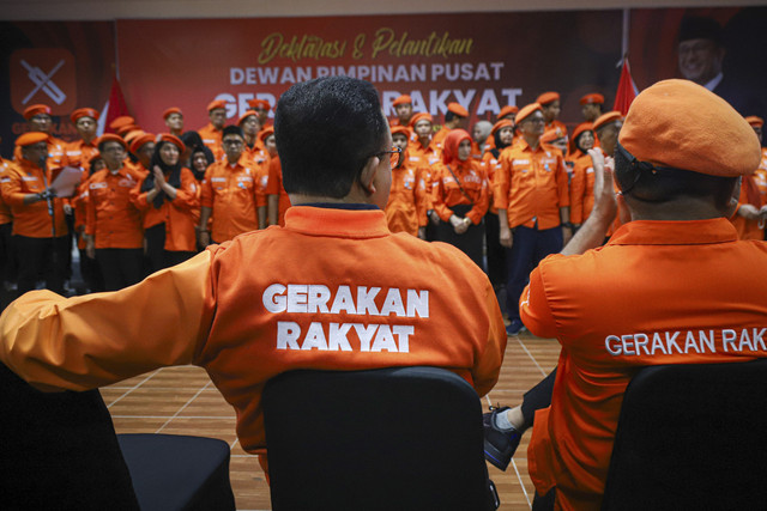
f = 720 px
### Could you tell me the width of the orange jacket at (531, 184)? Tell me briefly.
The real-world width of the orange jacket at (531, 184) is close to 0.49 m.

